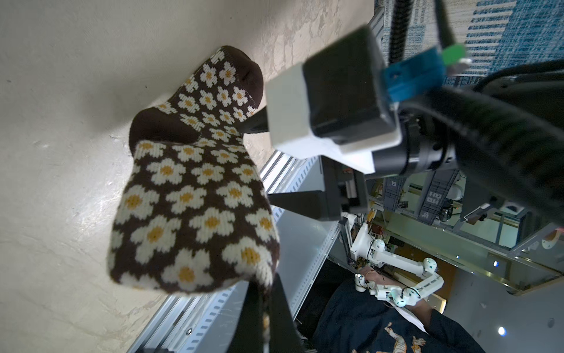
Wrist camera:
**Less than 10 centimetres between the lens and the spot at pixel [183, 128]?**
No.

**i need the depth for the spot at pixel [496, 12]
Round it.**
The spot at pixel [496, 12] sits about 41 centimetres away.

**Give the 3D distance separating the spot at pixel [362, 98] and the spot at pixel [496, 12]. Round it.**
The distance is about 61 centimetres.

